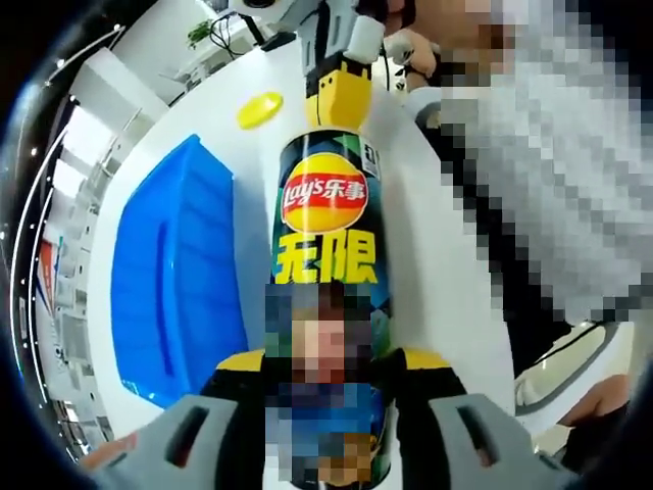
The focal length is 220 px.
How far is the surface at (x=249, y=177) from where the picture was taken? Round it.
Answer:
approximately 21 cm
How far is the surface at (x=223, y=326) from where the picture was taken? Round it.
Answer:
approximately 14 cm
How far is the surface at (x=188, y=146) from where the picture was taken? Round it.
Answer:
approximately 15 cm
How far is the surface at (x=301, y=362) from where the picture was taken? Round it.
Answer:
approximately 8 cm
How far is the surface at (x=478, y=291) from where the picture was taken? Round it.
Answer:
approximately 12 cm
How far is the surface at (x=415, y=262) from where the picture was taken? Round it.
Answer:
approximately 14 cm
